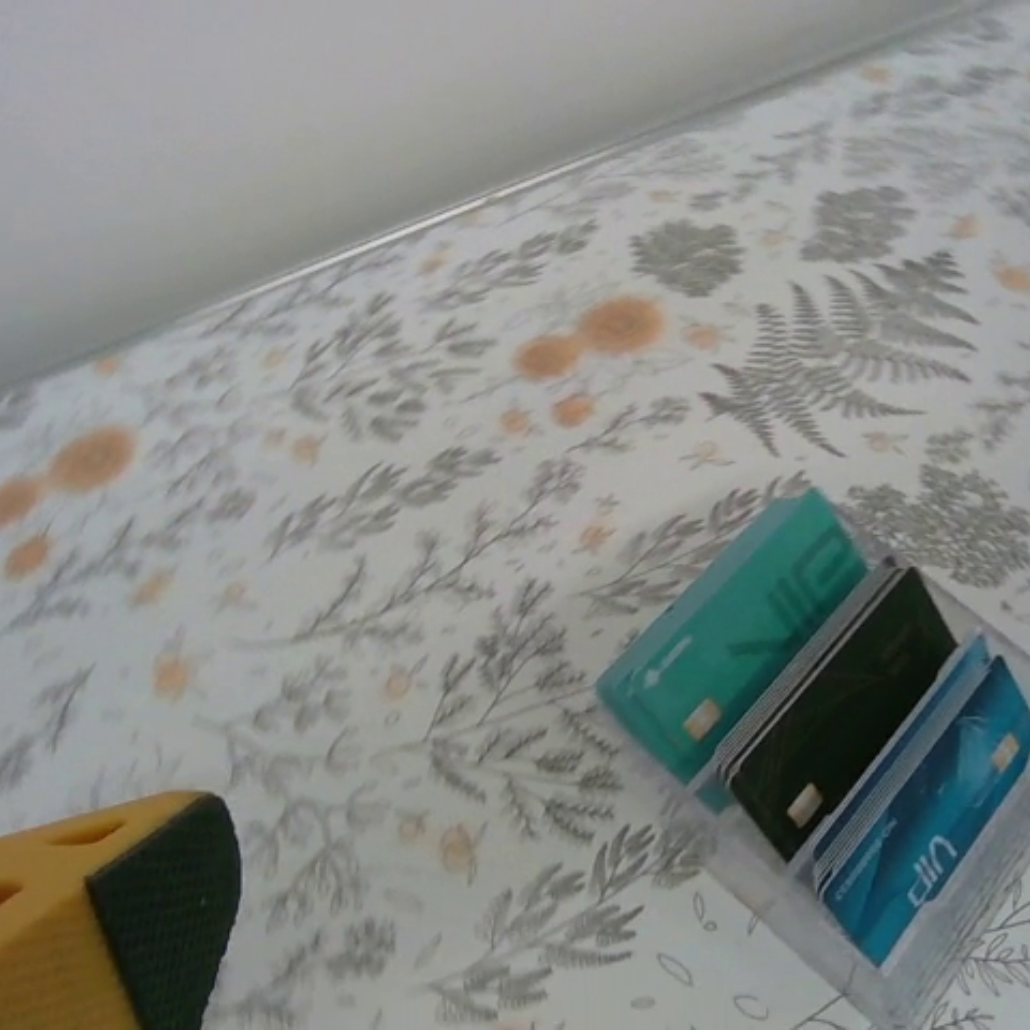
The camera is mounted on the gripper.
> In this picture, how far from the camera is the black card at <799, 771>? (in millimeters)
about 239 mm
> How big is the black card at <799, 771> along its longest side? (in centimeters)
about 8.7 cm
